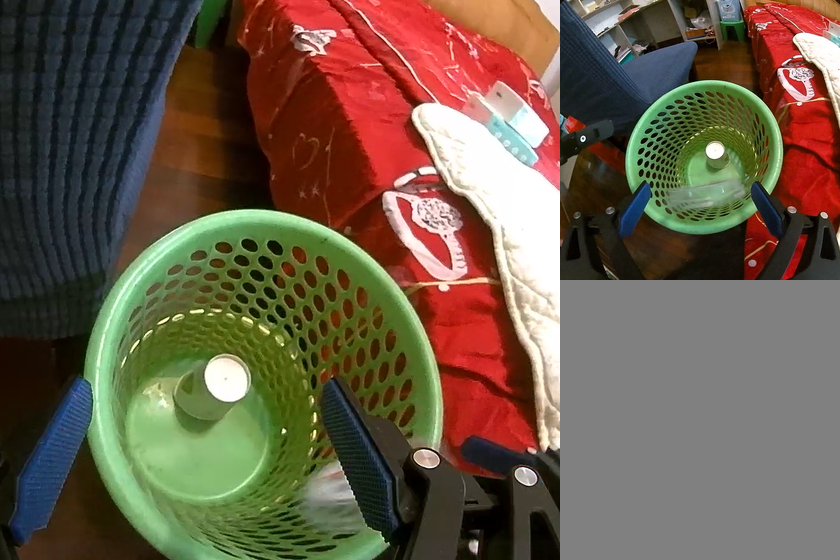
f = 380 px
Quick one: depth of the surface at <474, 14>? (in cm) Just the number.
136.5

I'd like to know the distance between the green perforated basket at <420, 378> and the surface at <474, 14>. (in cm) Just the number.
196.6

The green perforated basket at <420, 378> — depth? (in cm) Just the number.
29.2

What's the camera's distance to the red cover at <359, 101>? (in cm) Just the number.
54.8

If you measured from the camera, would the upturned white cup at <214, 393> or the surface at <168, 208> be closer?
upturned white cup at <214, 393>

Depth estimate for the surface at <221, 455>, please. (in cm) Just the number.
41.4

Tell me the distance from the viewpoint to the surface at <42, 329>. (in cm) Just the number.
24.2

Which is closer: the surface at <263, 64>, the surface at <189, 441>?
surface at <189, 441>

